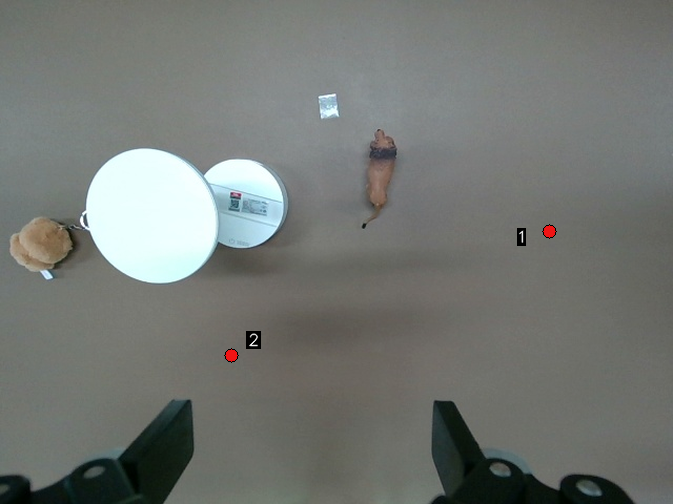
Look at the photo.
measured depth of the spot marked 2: 61.4 cm
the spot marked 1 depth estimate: 56.5 cm
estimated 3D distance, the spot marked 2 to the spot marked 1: 49.5 cm
